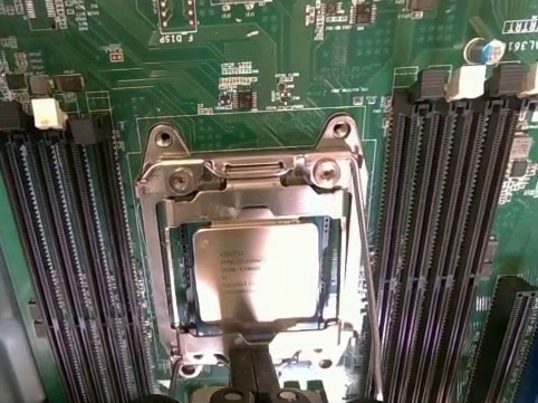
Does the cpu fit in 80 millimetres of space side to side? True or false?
True

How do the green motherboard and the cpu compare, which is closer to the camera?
The green motherboard

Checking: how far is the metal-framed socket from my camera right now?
Approximately 142 millimetres

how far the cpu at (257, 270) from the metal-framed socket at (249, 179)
Approximately 32 millimetres

